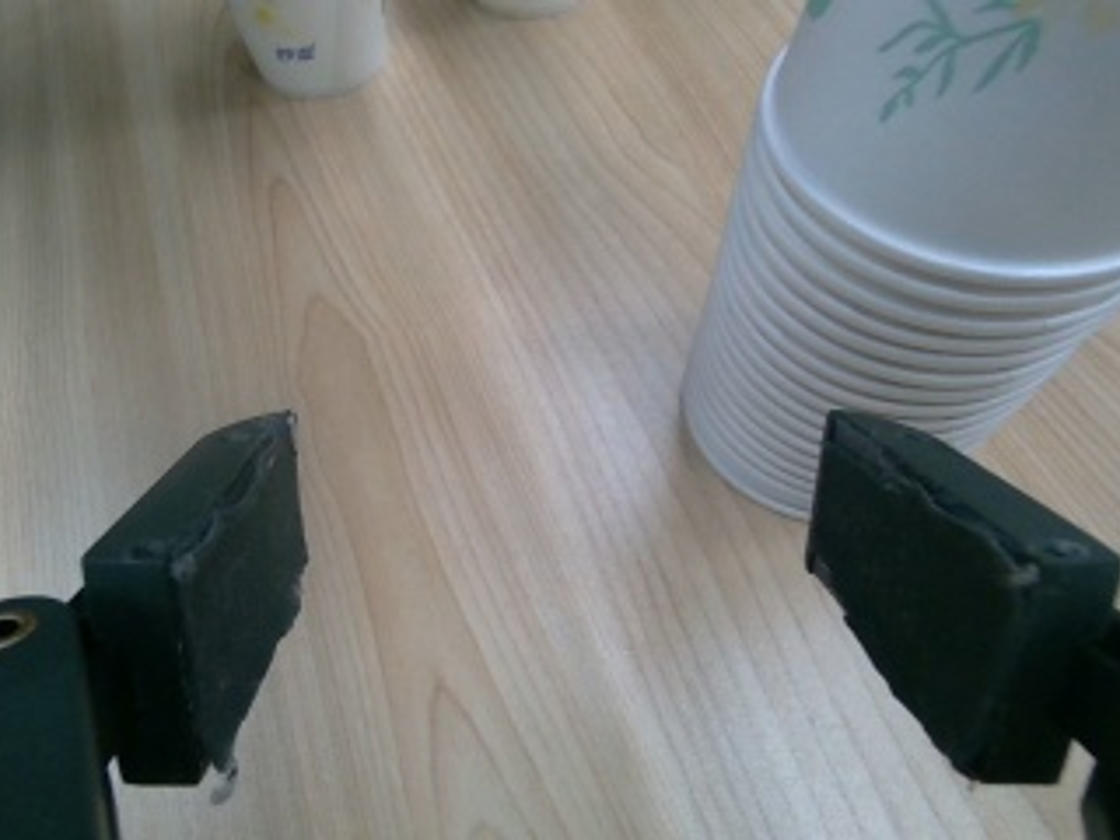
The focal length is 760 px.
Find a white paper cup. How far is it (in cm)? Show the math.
Position in the image: (313, 40)
Edges: (250, 49), (386, 49)
Apparent size = 386 - 250 = 136 px
Real size: about 5.1 cm
Depth = focal length * real size / apparent size = 760 * 5.1 / 136 = 28.5 cm
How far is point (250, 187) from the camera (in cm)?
27.2
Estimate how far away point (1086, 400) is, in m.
0.206
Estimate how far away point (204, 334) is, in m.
0.240
